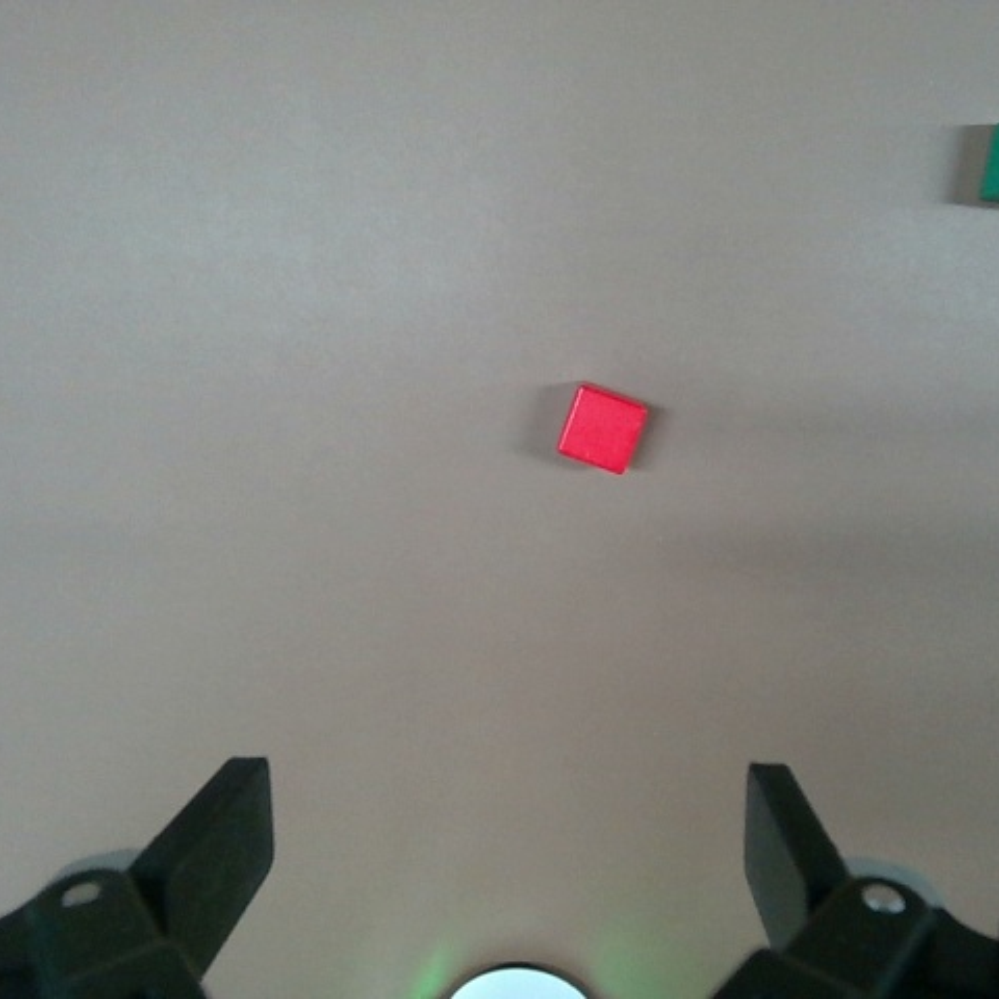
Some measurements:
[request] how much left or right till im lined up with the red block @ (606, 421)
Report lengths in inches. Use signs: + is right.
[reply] +1.7
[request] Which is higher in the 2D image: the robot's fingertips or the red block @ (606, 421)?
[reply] the red block @ (606, 421)
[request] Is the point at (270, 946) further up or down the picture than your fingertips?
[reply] down
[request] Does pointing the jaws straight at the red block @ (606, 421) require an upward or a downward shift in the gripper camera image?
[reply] up
